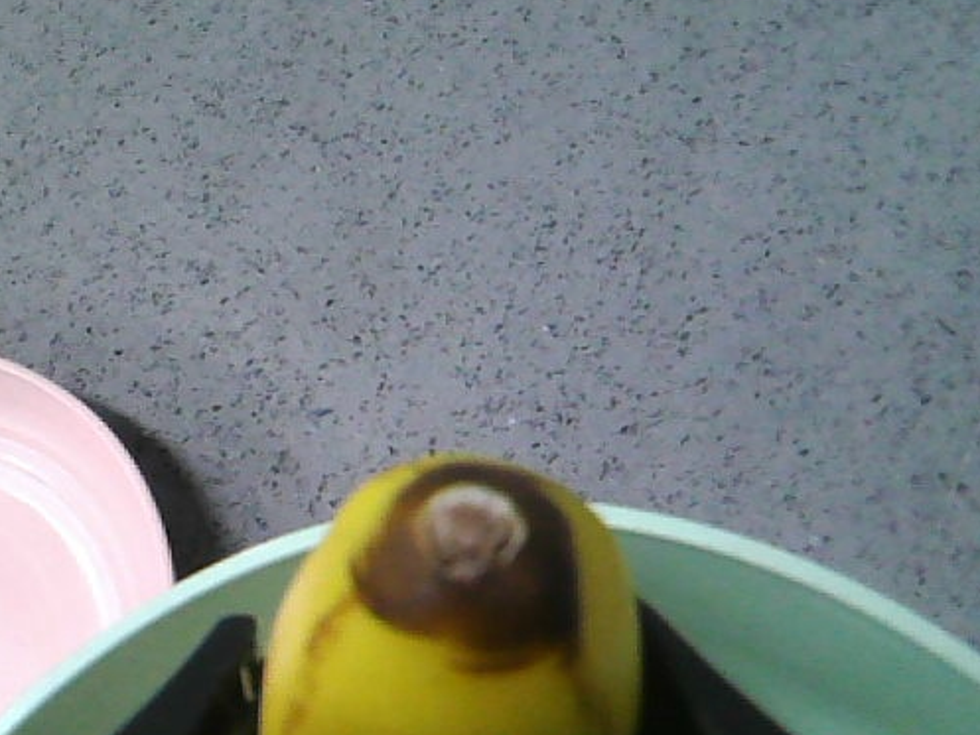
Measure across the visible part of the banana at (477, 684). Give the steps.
Real size ≈ 3.4 cm
Endpoints: (265, 684), (639, 684)
Size in pixels = 639 - 265 = 374 px
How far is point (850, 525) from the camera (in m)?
0.241
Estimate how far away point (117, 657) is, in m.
0.151
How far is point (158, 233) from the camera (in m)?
0.316
